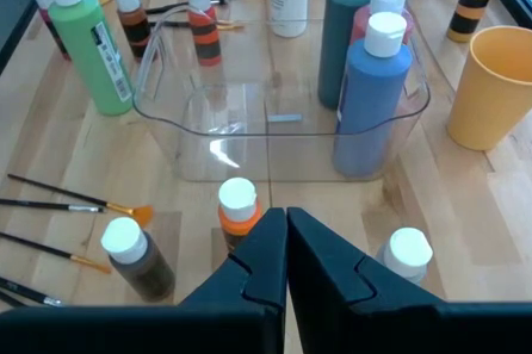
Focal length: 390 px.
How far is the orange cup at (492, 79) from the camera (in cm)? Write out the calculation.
Real size ≈ 7.7 cm
Edge pixels: (468, 55), (527, 113)
Apparent size = √((527 - 468)² + (113 - 55)²) = 83 px
Distance from the camera = focal length · real size / apparent size = 390 · 7.7 / 83 = 36.2 cm
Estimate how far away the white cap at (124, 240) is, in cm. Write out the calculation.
Real size ≈ 3.1 cm
Edge pixels: (109, 225), (141, 257)
Apparent size = √((141 - 109)² + (257 - 225)²) = 45 px
Distance from the camera = focal length · real size / apparent size = 390 · 3.1 / 45 = 26.9 cm
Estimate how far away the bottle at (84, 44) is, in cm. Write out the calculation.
Real size ≈ 4.5 cm
Edge pixels: (69, 52), (109, 32)
Apparent size = √((109 - 69)² + (52 - 32)²) = 45 px
Distance from the camera = focal length · real size / apparent size = 390 · 4.5 / 45 = 39.0 cm
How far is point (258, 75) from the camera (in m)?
0.501
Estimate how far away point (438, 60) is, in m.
0.499
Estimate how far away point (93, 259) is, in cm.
36.1
